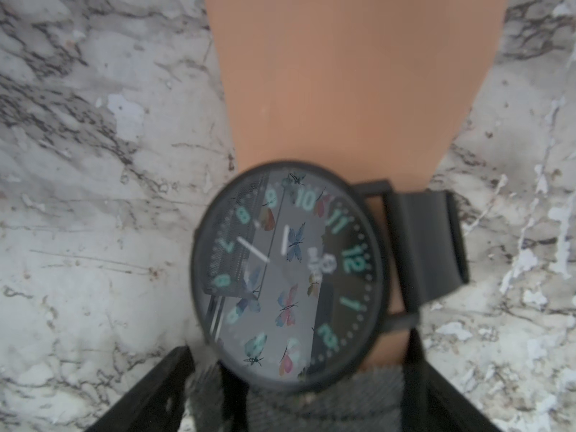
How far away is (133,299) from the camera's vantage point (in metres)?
0.10

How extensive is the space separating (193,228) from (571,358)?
6.48 inches

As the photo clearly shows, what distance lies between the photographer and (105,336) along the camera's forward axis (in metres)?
0.10

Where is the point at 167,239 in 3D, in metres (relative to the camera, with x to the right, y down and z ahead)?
(-0.047, 0.009, 0.096)

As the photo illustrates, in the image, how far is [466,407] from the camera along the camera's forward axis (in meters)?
0.06

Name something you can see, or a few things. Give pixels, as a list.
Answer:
- watch [290,276]

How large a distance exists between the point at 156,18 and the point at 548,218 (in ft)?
0.55

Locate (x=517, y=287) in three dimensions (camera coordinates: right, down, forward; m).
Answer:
(0.094, 0.027, 0.098)

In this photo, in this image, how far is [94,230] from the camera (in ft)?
0.31

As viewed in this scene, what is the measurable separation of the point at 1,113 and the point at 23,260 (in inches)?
2.09

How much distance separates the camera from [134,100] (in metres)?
0.09

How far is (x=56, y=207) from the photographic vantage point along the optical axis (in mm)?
95

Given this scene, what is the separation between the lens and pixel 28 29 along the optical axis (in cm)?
9.1

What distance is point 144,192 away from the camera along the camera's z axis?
0.10m

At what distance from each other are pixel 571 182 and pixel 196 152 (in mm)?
148
